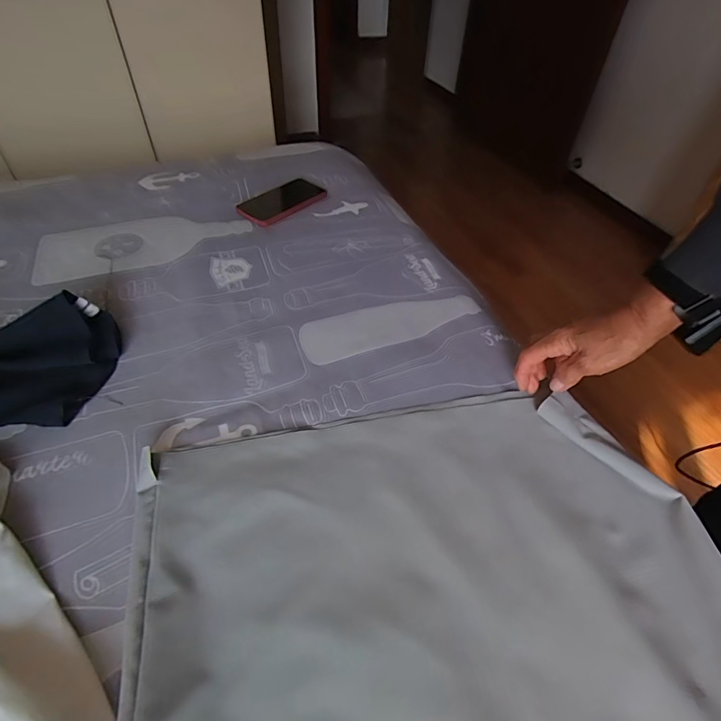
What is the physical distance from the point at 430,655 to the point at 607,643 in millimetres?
144

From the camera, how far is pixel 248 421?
0.496 m

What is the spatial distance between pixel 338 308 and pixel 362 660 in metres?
0.409

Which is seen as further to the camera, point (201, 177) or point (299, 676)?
point (201, 177)

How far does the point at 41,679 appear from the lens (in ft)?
1.071

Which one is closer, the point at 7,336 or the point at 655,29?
the point at 7,336

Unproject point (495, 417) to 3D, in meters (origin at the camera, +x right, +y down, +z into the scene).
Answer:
(0.159, 0.066, 0.496)

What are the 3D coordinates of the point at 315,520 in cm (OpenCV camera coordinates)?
(-4.2, 15.4, 42.0)

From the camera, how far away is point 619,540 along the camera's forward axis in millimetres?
398

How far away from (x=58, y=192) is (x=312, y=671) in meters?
0.796

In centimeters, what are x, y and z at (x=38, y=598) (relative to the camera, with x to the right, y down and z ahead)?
(-26.1, 19.4, 36.7)

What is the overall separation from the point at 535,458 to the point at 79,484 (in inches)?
18.34

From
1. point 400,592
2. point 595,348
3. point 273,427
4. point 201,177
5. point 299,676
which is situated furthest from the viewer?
point 201,177

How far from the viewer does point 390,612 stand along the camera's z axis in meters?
0.367

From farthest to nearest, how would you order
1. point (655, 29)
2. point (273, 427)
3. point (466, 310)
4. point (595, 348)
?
point (655, 29), point (466, 310), point (273, 427), point (595, 348)

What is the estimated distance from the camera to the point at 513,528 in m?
0.404

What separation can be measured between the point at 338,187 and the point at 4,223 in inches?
21.09

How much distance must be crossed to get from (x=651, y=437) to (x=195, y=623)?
44.70 inches

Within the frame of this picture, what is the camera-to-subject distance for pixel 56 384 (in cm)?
49.4

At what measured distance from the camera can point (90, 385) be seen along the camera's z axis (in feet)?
1.667

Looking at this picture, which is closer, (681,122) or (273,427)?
(273,427)

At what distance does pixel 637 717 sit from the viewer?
307 mm

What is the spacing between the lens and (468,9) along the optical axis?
2.258 meters
